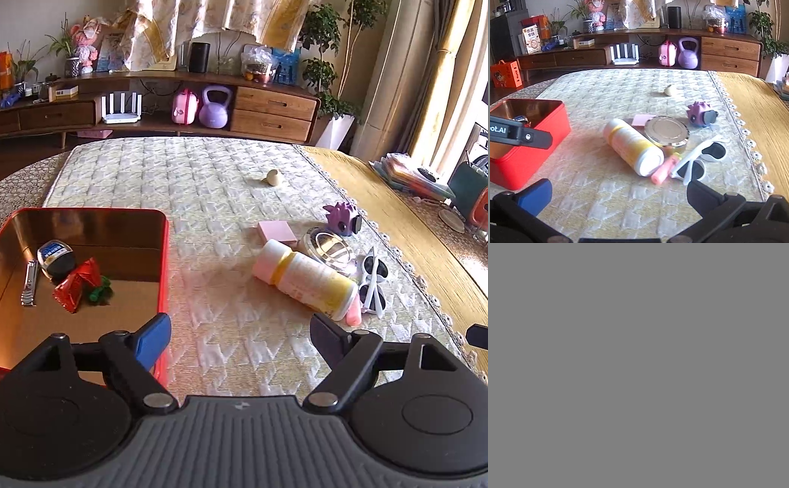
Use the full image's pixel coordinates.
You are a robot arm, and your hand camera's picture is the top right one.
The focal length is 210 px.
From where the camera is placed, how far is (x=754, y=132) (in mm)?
372

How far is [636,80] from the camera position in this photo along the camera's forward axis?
63.1cm

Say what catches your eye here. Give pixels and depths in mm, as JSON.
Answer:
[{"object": "round metal tin", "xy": [667, 130], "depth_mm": 337}, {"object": "pink tube", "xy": [665, 167], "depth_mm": 285}, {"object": "purple toy", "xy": [701, 113], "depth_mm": 369}, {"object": "red tin box", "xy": [532, 159], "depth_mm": 297}]

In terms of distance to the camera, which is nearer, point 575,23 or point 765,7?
point 765,7

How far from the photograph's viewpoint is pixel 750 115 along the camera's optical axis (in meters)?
0.43

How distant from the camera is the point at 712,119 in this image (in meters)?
0.37

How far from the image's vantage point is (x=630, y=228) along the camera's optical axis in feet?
0.72

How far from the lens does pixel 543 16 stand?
205.4cm

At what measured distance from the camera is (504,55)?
6.993 feet

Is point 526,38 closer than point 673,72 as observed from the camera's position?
No

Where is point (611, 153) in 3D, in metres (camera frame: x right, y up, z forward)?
(-0.046, -0.053, 0.338)

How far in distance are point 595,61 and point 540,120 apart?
1601 millimetres

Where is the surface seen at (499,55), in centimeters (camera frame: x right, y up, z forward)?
(-177.6, 88.8, 215.6)

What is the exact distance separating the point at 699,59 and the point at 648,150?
1.57 metres

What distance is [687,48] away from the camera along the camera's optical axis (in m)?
1.70

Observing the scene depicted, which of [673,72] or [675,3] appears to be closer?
[673,72]

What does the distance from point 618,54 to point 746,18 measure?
1300 mm

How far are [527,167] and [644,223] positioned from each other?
19.6 centimetres
